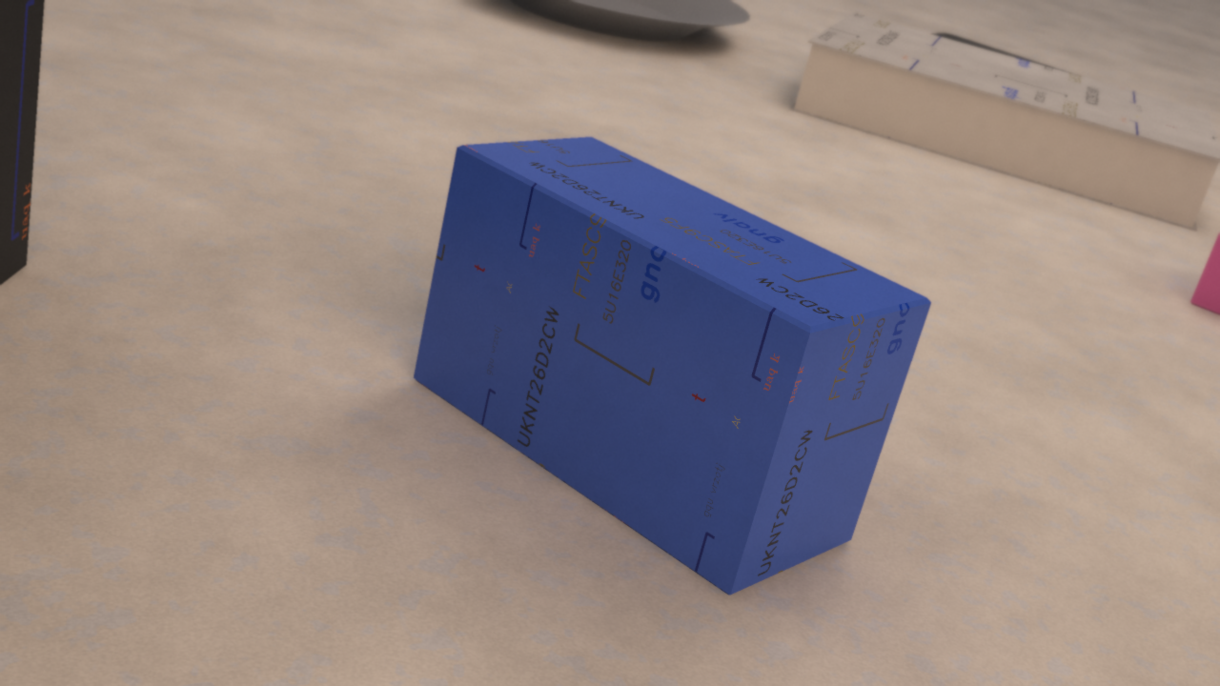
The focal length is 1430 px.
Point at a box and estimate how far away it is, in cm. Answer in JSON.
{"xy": [665, 352], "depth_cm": 26.3}
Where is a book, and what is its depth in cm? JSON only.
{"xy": [1012, 117], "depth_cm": 62.4}
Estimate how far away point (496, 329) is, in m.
0.294
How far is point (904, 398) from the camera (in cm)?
36.8
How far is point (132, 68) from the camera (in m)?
0.482
